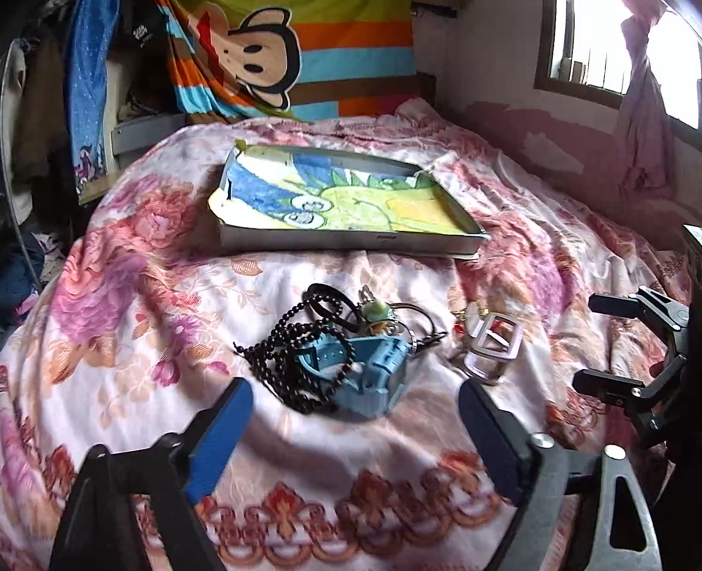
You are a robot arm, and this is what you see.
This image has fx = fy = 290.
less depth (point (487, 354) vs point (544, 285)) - point (487, 354)
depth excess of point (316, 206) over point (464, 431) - 9.9 in
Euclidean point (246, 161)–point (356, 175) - 7.6 in
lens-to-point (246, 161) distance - 16.6 in
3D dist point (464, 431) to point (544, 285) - 11.5 in
